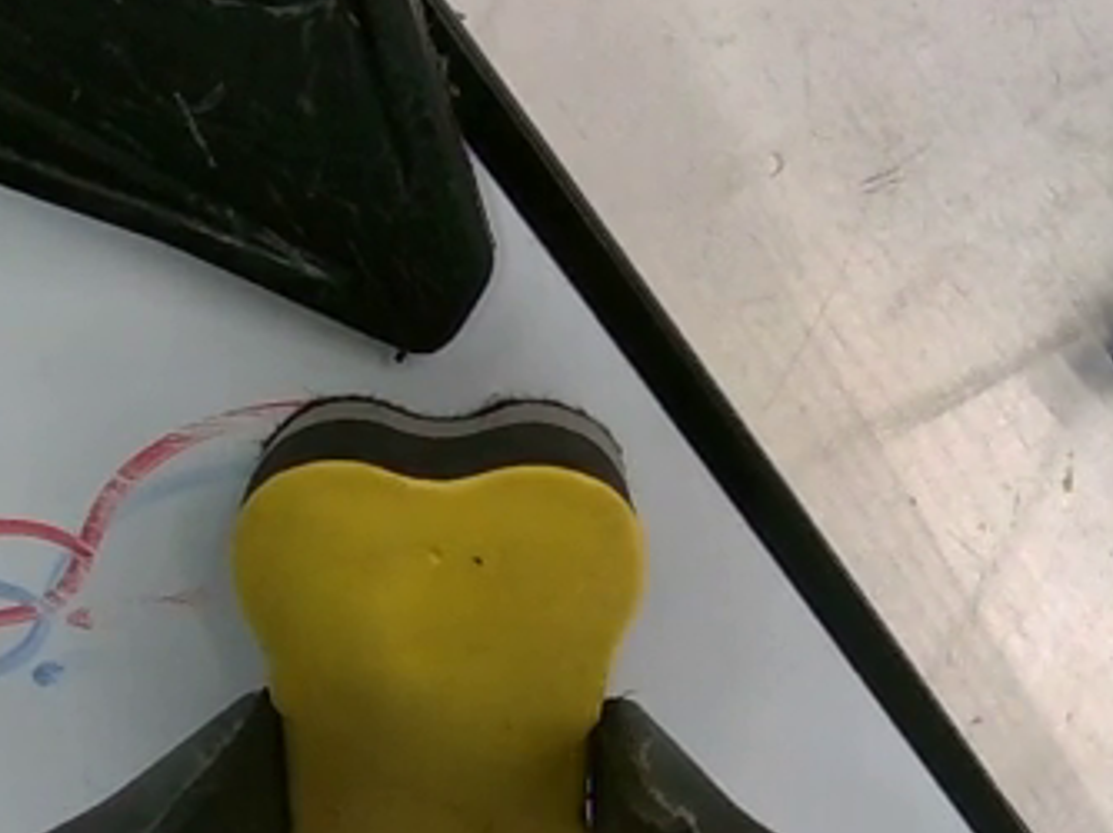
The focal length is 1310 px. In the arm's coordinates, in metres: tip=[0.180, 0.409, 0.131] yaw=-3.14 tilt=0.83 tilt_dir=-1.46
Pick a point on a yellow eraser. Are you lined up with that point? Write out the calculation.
Yellow eraser: at (441, 568)
Where the gripper would land if it went straight down: (435, 731)
Offset right in the picture ≈ 0.004 m
Offset up in the picture ≈ 0.020 m
Picture right, in the arm's axes = (cos(yaw), sin(yaw)) = (cos(-3.14), sin(-3.14)) = (-1.000, -0.002)
Picture up, in the arm's axes = (-sin(yaw), cos(yaw)) = (0.002, -1.000)
Move = offset right × picture right + offset up × picture up = 0.004 × (-1.000, -0.002) + 0.020 × (0.002, -1.000) = (-0.004, -0.020) m
Goal = tip + move = (0.180, 0.409) + (-0.004, -0.020) = (0.176, 0.389) m
Length of the move = √((-0.004)² + (-0.020)²) = 0.02040 m
Lined up (within 0.02 m)? 0.02040 ≥ 0.02, so no
